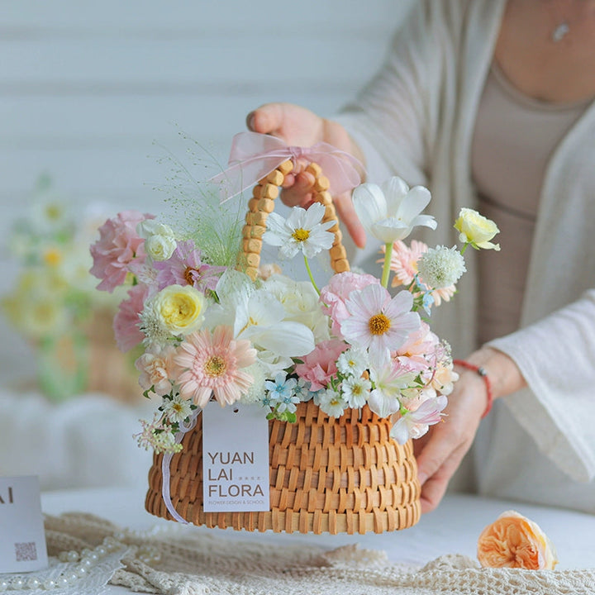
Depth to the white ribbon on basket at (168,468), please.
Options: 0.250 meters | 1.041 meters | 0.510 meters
1.041 meters
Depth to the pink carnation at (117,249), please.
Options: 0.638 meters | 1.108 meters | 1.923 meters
1.108 meters
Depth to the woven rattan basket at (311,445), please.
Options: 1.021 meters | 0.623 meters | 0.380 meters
1.021 meters
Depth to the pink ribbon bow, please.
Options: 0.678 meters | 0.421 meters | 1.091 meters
1.091 meters
